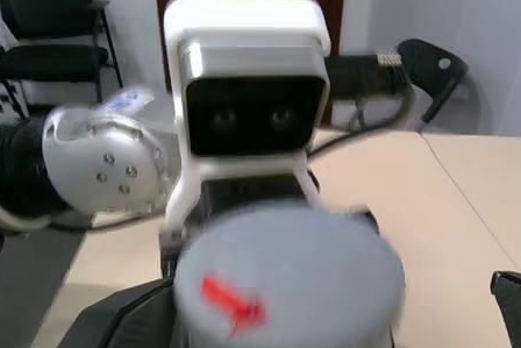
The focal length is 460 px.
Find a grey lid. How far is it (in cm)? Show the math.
Pixel: (326, 278)
Edge pixels: (175, 280), (404, 280)
Size in pixels = 404 − 175 = 229 px
True size ≈ 4.6 cm
Depth = focal length × true size ÷ size in pixels = 460 × 4.6 ÷ 229 = 9.2 cm
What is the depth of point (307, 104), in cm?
14.2
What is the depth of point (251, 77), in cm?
12.7
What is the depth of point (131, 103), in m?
0.242
